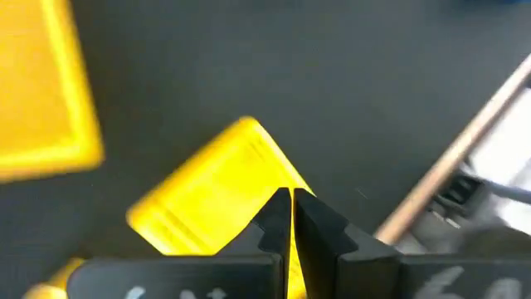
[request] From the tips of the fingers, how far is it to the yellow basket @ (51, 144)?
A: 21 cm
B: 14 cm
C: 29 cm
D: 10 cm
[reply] A
